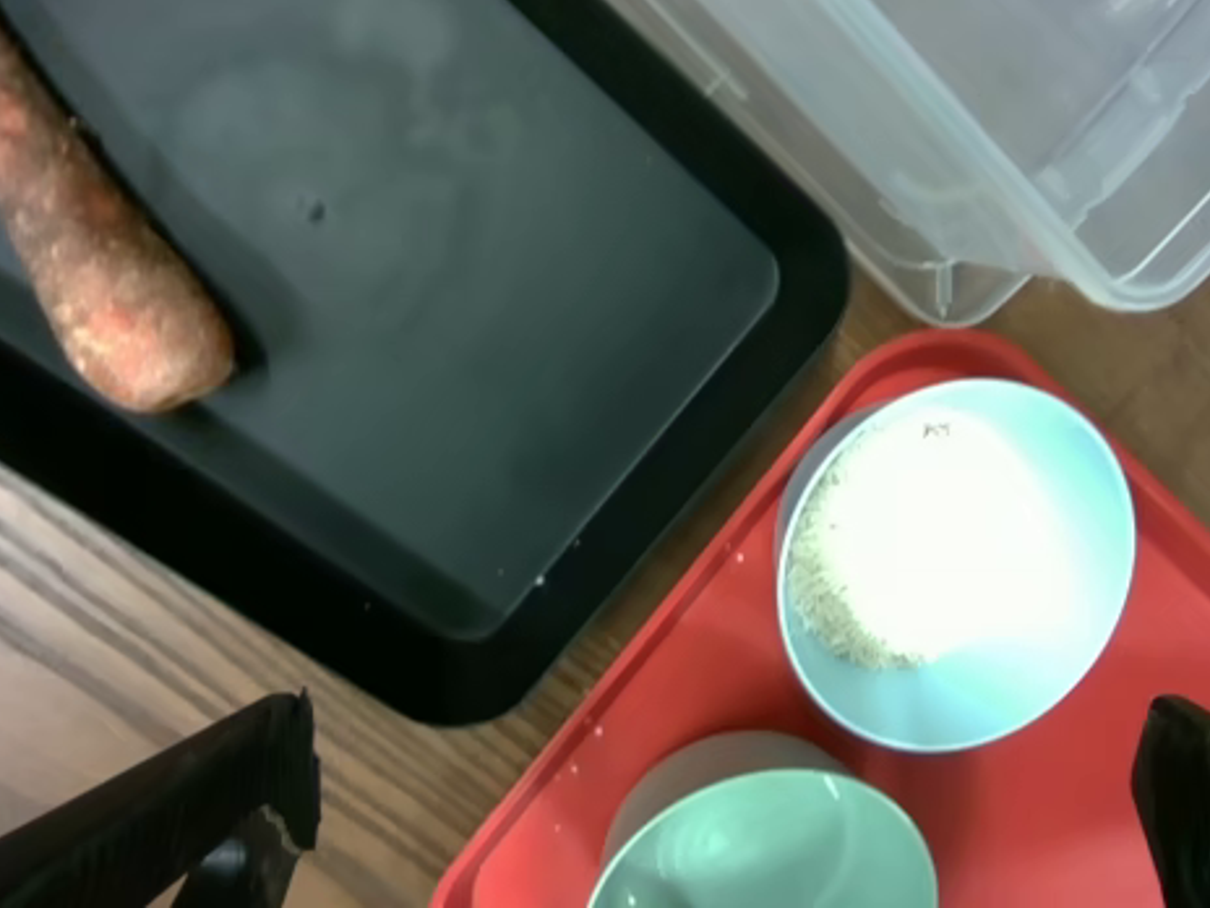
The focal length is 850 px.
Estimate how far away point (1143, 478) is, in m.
0.307
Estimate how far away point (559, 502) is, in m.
0.275
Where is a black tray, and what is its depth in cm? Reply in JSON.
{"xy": [517, 264], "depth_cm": 25.8}
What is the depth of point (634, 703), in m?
0.295
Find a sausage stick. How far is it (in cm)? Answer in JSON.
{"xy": [142, 332], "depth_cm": 21.1}
